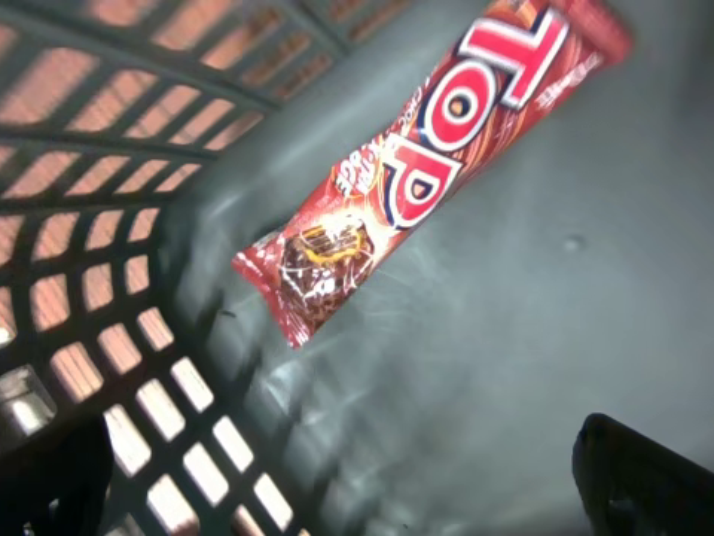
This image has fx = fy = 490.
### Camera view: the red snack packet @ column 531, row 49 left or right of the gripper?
Right.

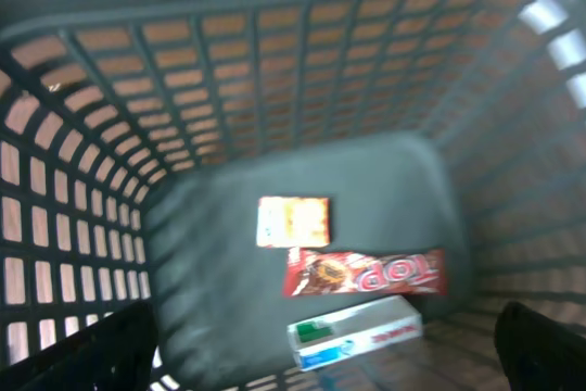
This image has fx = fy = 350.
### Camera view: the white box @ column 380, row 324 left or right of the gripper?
Right.

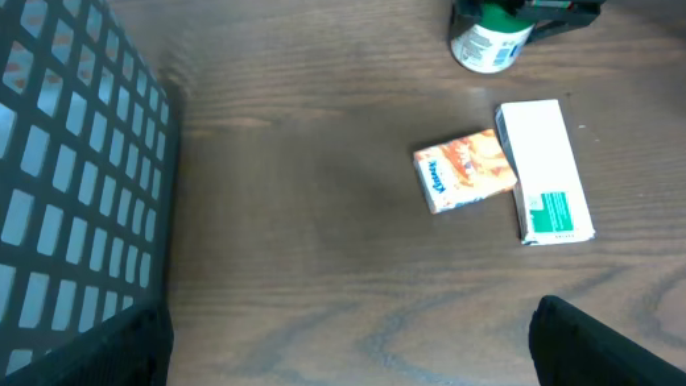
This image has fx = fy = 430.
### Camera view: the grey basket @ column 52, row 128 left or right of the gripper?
Left.

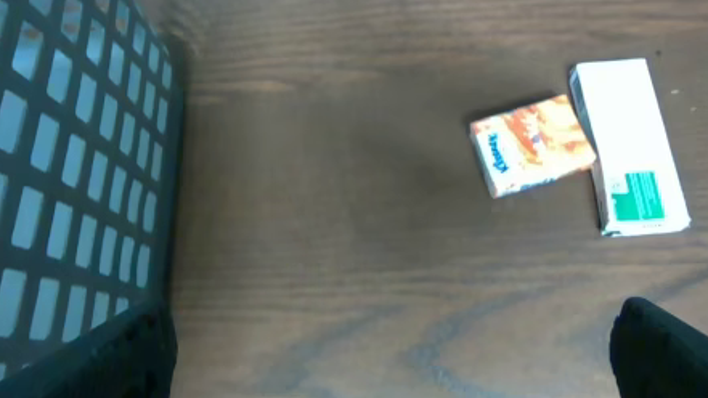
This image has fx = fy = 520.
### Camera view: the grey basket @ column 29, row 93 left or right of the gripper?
Left.

